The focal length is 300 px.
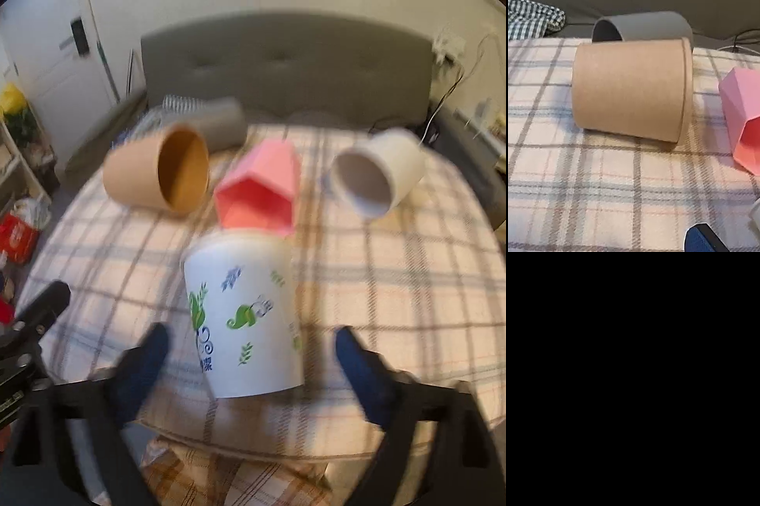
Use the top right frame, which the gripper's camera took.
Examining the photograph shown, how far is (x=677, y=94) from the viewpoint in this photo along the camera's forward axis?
0.207m

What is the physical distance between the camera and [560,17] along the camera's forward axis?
0.864 meters

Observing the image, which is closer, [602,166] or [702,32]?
[602,166]

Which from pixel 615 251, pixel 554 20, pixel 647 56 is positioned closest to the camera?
pixel 615 251

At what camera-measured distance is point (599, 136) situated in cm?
25.4

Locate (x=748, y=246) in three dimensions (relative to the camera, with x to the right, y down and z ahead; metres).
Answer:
(0.086, 0.082, 0.191)

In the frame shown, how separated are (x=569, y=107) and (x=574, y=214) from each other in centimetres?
11.8

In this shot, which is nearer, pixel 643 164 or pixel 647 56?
pixel 647 56

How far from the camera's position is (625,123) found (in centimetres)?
22.5

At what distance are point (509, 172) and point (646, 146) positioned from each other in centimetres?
11.4

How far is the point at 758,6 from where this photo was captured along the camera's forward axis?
910 mm

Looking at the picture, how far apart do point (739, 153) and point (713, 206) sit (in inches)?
2.31

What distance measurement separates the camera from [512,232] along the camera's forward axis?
0.572 feet

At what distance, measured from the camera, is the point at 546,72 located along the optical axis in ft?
1.055

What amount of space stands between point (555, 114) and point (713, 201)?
0.519ft

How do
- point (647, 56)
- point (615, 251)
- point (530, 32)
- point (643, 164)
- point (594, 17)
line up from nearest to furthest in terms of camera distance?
point (615, 251) → point (647, 56) → point (643, 164) → point (530, 32) → point (594, 17)

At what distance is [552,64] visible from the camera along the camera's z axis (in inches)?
13.17

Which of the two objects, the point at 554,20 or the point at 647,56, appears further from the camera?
the point at 554,20

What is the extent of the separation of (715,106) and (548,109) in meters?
0.172

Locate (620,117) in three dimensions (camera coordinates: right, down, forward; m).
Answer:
(-0.010, -0.006, 0.222)

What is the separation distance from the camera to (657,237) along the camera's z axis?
0.620 ft

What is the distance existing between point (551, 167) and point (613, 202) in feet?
0.185

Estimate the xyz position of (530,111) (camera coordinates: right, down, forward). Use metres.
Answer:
(-0.097, -0.014, 0.267)
